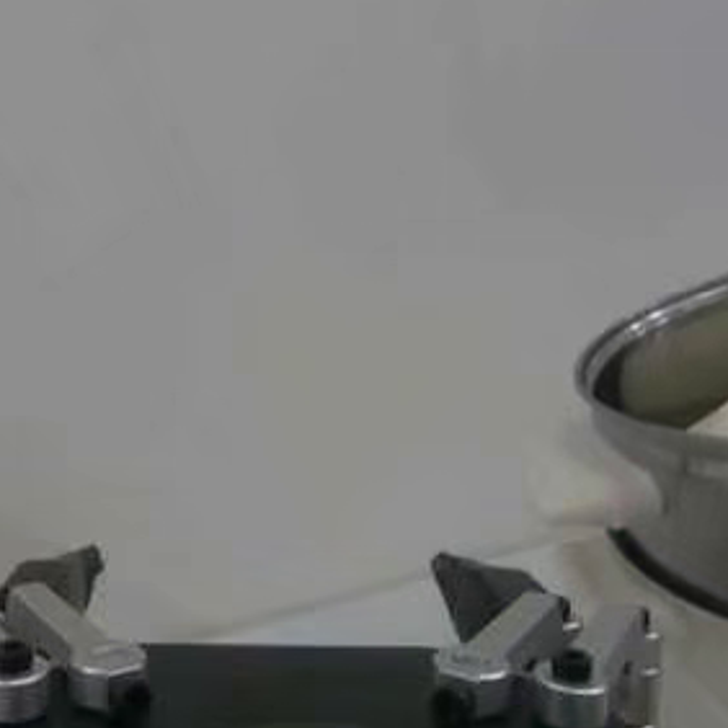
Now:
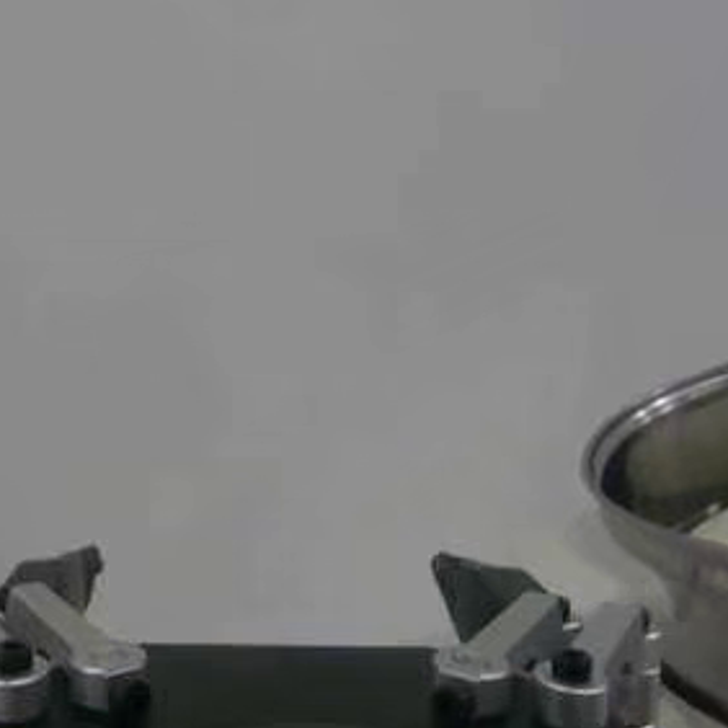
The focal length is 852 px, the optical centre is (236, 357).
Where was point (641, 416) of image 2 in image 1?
[635, 329]
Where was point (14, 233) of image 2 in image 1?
[13, 173]
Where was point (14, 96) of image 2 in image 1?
[7, 34]
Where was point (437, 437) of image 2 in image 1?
[438, 365]
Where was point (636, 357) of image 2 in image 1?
[635, 280]
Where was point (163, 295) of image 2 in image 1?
[163, 231]
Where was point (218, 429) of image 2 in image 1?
[221, 363]
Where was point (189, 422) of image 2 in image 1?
[192, 356]
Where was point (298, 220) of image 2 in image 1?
[295, 151]
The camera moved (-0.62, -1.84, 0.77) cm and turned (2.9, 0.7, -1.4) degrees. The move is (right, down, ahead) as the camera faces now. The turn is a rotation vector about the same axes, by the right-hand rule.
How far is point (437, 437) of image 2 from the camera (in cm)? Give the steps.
In image 1: (438, 365)
Lens distortion: small
With the camera's turn undone = (438, 365) rotated by (-2.9, -0.7, 1.4) degrees = (427, 413)
Disparity in y = 413 - 437 = -24 px
Pixels from centre = 413 - 357 = 56 px
Depth = (focal length * move down - pixels from centre * move ahead) / disparity = (852 * (-1.84) - 56 * 0.77) / (-24) = (-1567.68 - 43.12) / (-24) = -1610.8 / (-24) = 67.1 cm
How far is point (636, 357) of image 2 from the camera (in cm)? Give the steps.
In image 1: (635, 280)
Lens distortion: small
With the camera's turn undone = (635, 280) rotated by (-2.9, -0.7, 1.4) degrees = (622, 333)
Disparity in y = 333 - 357 = -24 px
Pixels from centre = 333 - 357 = -24 px
Depth = (focal length * move down - pixels from centre * move ahead) / disparity = (852 * (-1.84) - (-24) * 0.77) / (-24) = (-1567.68 - (-18.48)) / (-24) = -1549.2 / (-24) = 64.5 cm
